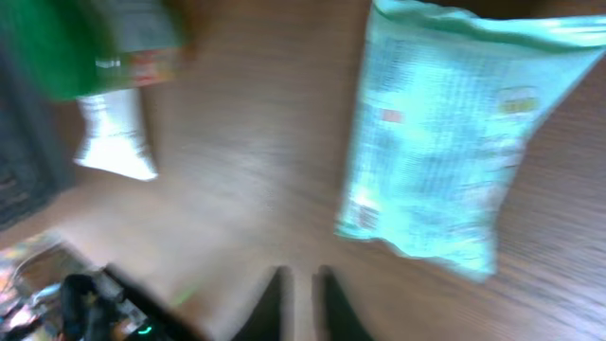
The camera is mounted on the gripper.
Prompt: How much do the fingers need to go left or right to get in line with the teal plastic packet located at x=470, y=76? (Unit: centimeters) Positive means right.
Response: 6.5

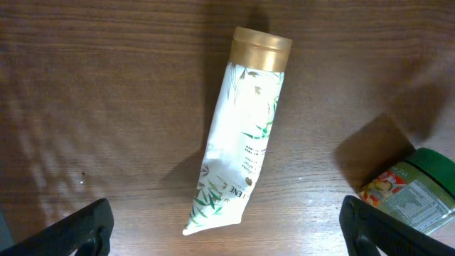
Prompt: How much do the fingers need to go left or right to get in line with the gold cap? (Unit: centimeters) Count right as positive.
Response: 2.4

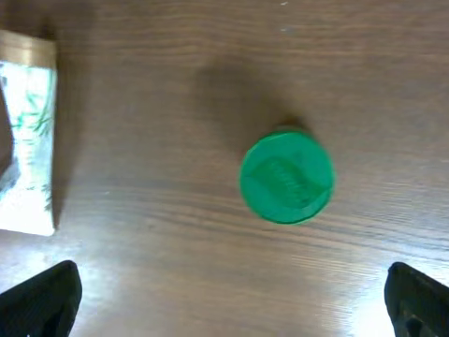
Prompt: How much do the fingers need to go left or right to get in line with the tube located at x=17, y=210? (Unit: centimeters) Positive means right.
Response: -22.0

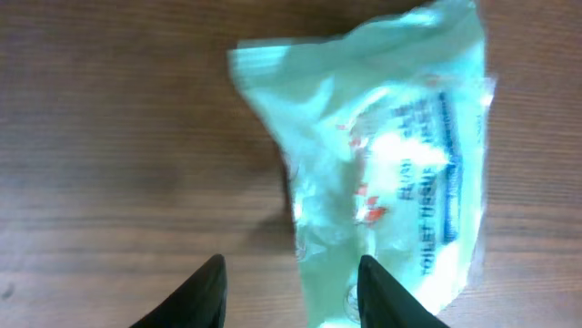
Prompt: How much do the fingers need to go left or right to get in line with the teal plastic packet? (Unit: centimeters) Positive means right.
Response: 2.1

